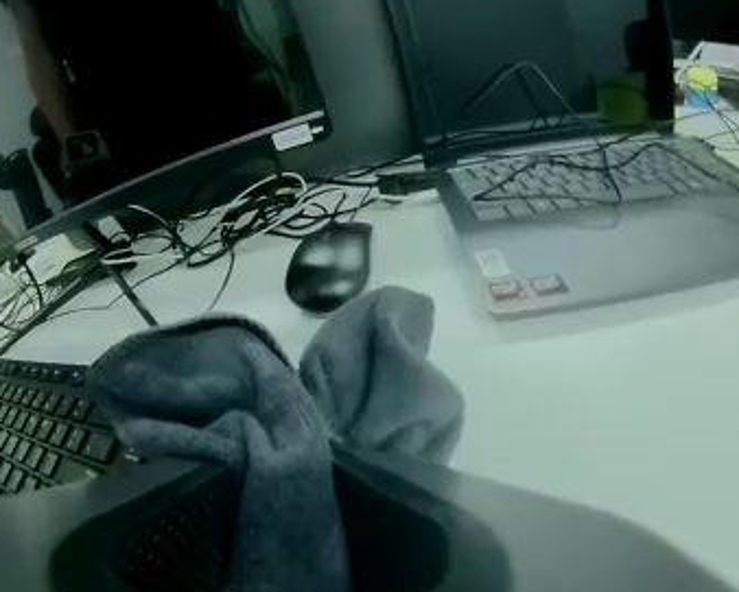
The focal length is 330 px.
Let me know the depth of the cloth seen at (x=285, y=409). Measure in centimeters. Round it. Return JSON.
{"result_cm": 9}
Which one is more in the foreground, the surface at (x=274, y=490) or the keyboard seen at (x=31, y=418)? Return JSON.
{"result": "surface at (x=274, y=490)"}
Given the surface at (x=302, y=154) and the surface at (x=33, y=403), return the one farther from the camera. Return JSON.
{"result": "surface at (x=302, y=154)"}
Say the depth of the surface at (x=248, y=527). Measure in centimeters. Round it. Return JSON.
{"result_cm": 9}
Work out how far the keyboard seen at (x=31, y=418) is from the cloth seen at (x=285, y=409). Measure in centimeters. Round it. Return JSON.
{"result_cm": 22}
